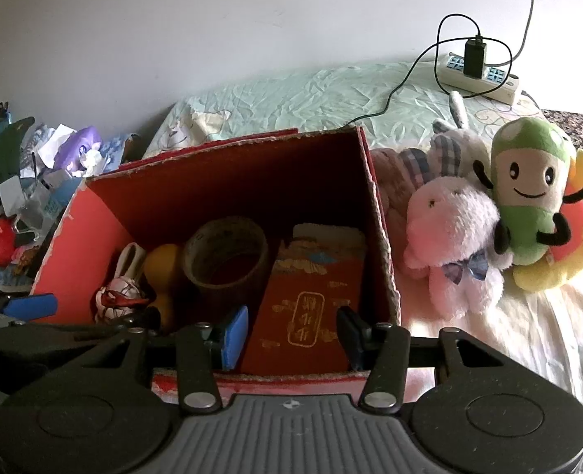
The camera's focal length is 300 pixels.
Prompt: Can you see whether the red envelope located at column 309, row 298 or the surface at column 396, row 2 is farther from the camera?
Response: surface at column 396, row 2

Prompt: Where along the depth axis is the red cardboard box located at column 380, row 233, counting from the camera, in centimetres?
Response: 17.3

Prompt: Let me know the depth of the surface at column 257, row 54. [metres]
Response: 0.582

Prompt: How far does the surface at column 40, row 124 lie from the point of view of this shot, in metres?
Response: 0.564

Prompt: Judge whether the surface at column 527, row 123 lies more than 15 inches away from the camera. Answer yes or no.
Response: no

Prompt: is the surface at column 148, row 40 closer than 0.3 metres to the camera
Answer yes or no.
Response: no

